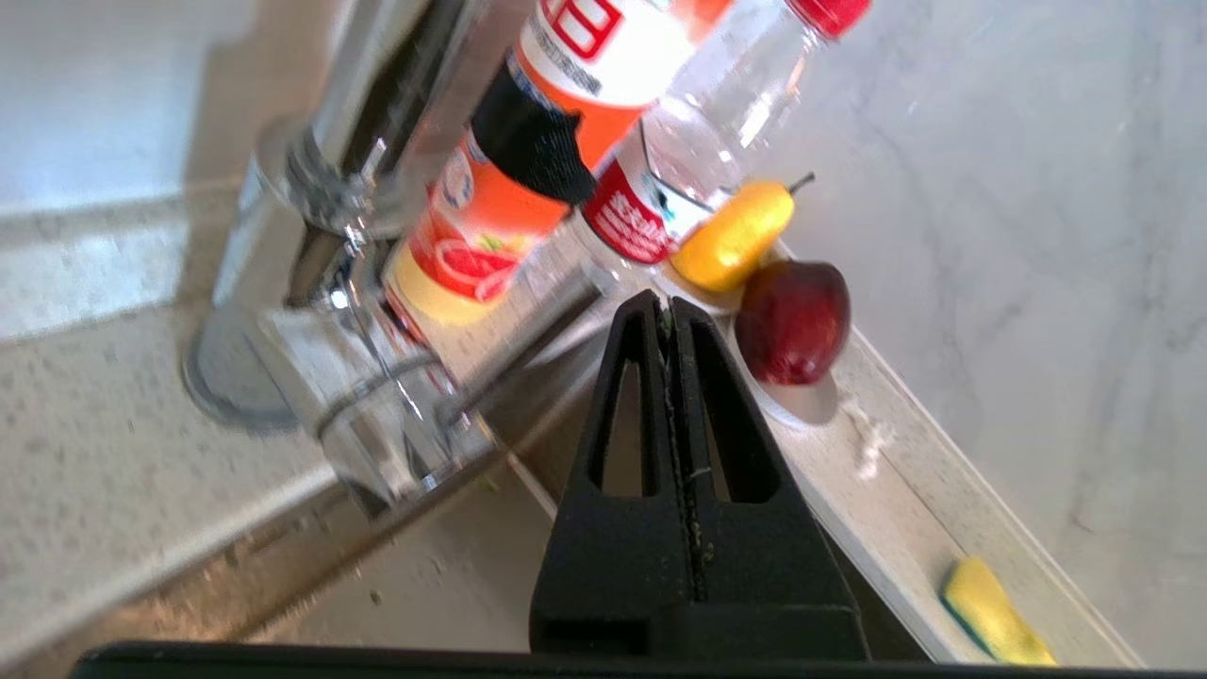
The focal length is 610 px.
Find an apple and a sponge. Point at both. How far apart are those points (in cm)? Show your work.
Apple: pixel (792, 322), depth ≈ 39.0 cm
Sponge: pixel (991, 604), depth ≈ 39.9 cm
Gap across the image ≈ 23.2 cm
Depth gap = 39.9 - 39.0 = 0.9 cm
Distance = √(gap across the image² + depth gap²) = √(23.2² + 0.9²) = 23.2 cm
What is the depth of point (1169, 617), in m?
0.41
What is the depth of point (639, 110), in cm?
21.3
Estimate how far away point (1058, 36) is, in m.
0.34
